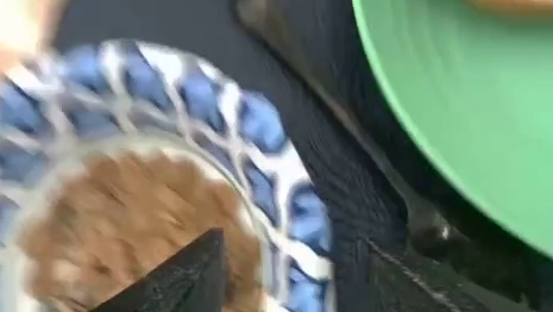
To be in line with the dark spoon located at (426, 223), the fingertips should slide 6 centimeters to the right.
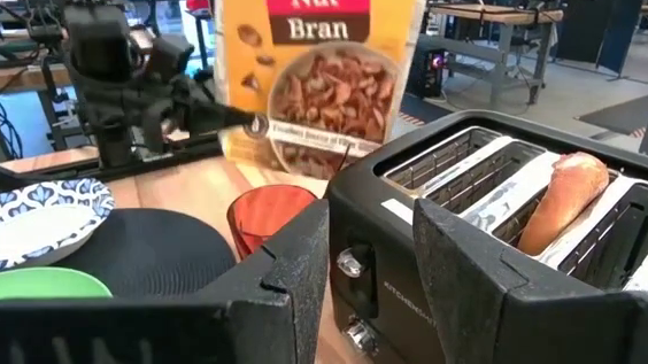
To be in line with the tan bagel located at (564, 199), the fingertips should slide 14 centimeters to the right.
